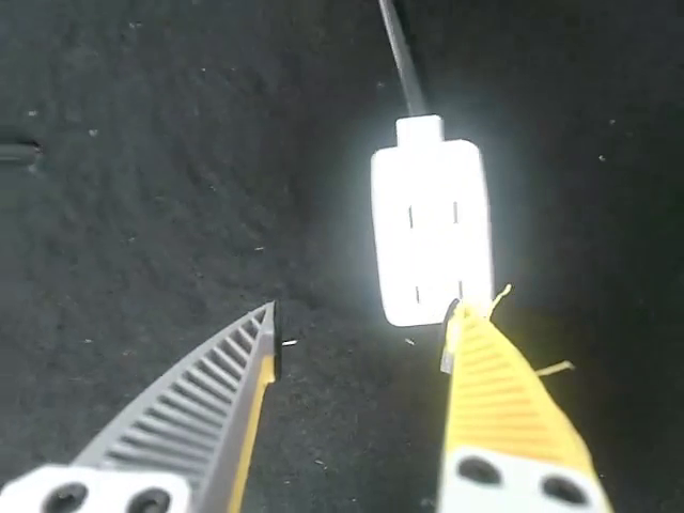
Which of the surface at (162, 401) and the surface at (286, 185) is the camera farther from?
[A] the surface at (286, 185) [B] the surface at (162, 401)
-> A
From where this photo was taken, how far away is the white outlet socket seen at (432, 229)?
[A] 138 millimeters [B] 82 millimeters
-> A
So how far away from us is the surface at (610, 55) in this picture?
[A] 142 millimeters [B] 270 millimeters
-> A
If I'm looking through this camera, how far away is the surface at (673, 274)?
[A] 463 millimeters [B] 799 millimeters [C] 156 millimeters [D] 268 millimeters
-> C
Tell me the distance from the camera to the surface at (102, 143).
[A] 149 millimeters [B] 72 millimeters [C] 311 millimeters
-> A
